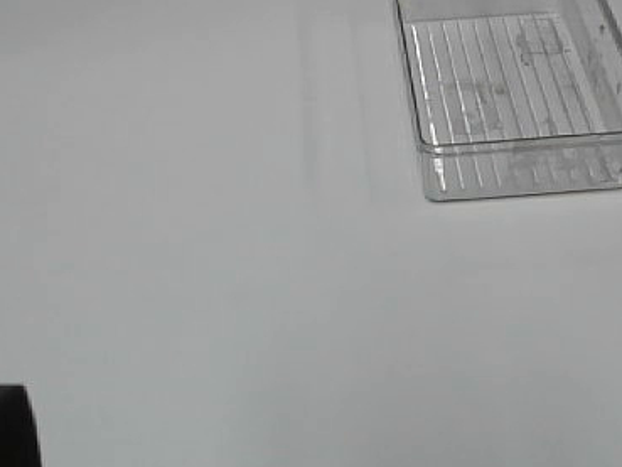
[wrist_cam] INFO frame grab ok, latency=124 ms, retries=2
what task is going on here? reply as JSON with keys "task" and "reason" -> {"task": "unclear", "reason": "nothing is being held or moved, only a clear bin on a mostly empty surface"}
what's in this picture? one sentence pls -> A clear plastic bin with a ribbed bottom sits at the upper right of a mostly bare, pale surface, and part of something black shows at the lower left edge.
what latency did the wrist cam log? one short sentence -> The logged latency was 124 ms.
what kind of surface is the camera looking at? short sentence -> It's a smooth, plain white or light grey surface, like a tabletop.
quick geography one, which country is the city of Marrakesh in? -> Morocco
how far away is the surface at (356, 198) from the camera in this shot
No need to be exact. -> Around 48 cm
